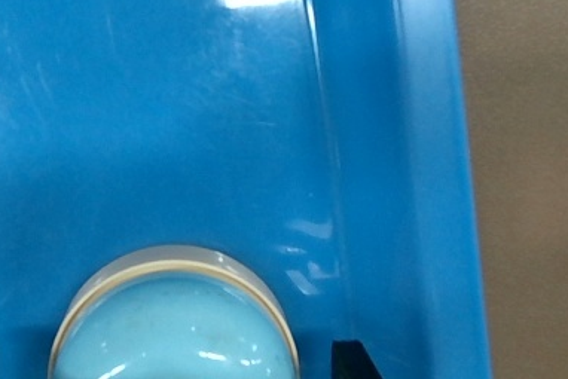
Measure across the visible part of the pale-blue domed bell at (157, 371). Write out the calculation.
True span ≈ 6.0 cm
Edge pixels: (48, 371), (299, 371)
Apparent span = 299 - 48 = 251 px
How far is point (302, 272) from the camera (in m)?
0.156
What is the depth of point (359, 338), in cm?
15.5
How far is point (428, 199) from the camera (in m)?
0.127
